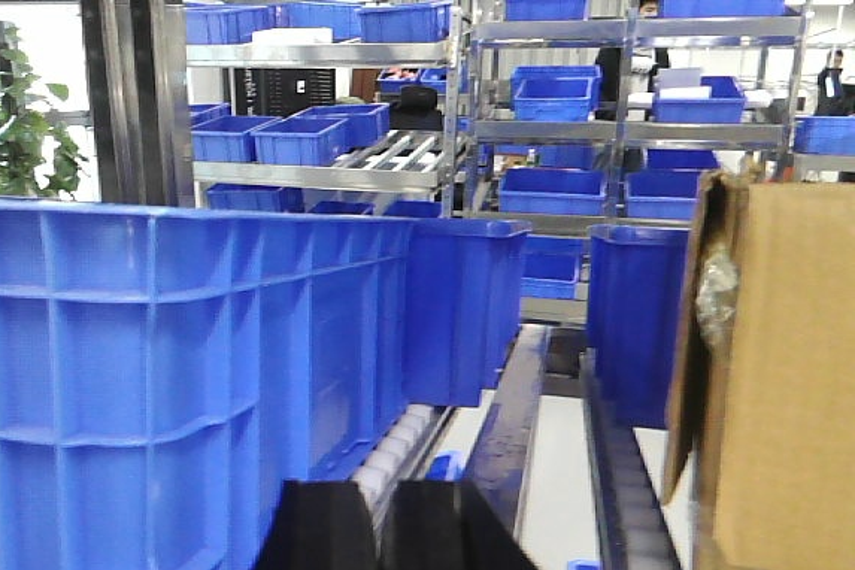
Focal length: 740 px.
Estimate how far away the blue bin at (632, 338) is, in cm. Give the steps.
Actual size ≈ 17.0 cm
Opposite edges: (628, 424), (639, 228)
Size in the image = √((639 − 628)² + (424 − 228)²) = 196 px
Depth = focal length × actual size / size in the image = 740 × 17.0 / 196 = 64.2 cm
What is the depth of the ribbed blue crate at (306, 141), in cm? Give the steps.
Actual size ≈ 36.3 cm
Opposite edges: (255, 141), (346, 141)
Size in the image = 346 − 255 = 91 px
Depth = focal length × actual size / size in the image = 740 × 36.3 / 91 = 295.2 cm
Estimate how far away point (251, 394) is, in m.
0.31
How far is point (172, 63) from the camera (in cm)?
93.5
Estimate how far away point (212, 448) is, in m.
0.29
